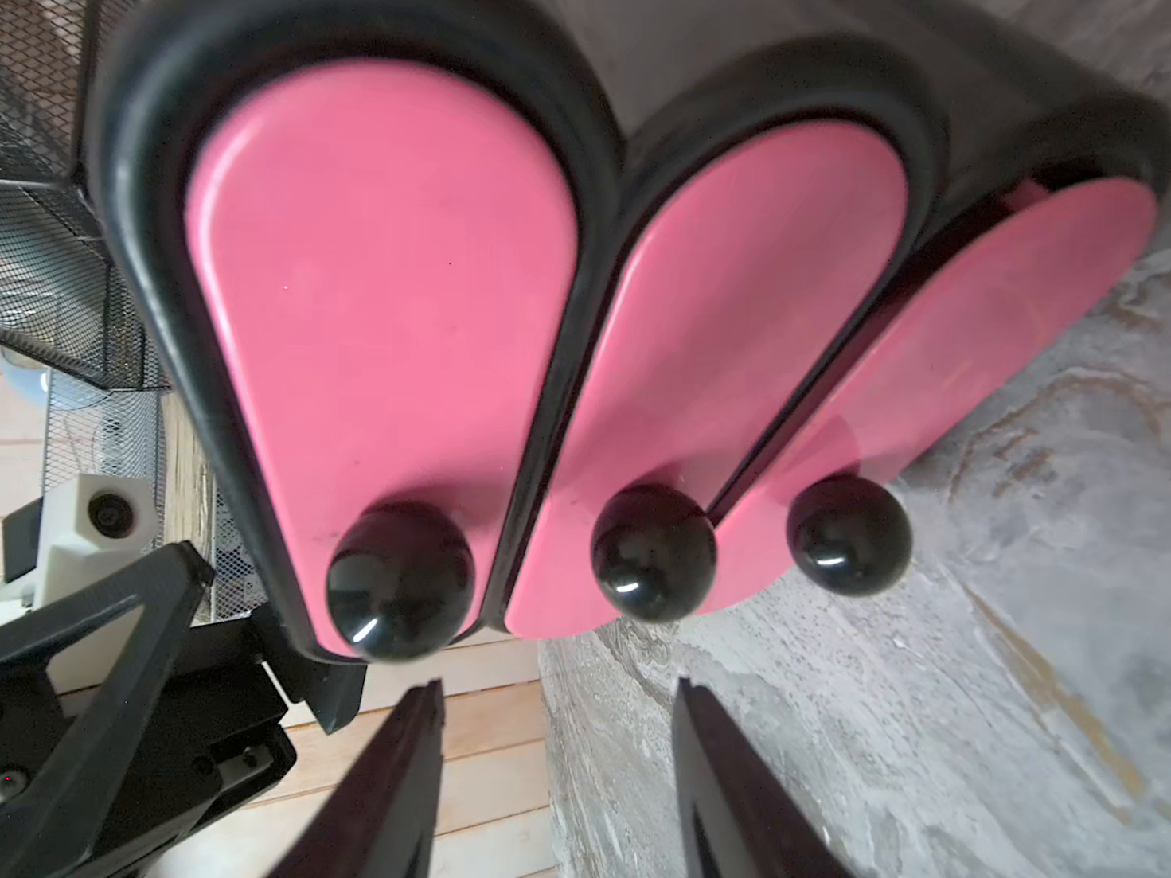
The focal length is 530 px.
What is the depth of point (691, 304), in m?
0.089
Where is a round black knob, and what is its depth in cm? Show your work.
Location: (403, 569)
Endpoints: (328, 581), (473, 581)
Size in pixels = 473 − 328 = 145 px
True size ≈ 2.9 cm
Distance from the camera = focal length × true size / size in pixels = 530 × 2.9 / 145 = 10.6 cm
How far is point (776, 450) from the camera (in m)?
0.132
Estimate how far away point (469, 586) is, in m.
0.116
